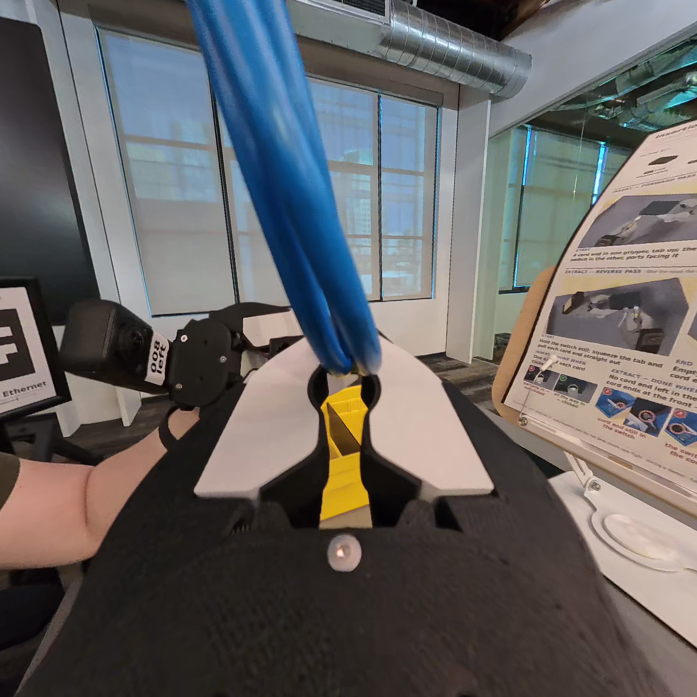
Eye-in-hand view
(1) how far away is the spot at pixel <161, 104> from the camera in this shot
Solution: ~2.27 m.
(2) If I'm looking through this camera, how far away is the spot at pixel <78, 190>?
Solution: ~1.99 m.
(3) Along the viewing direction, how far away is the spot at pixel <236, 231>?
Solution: ~2.64 m.
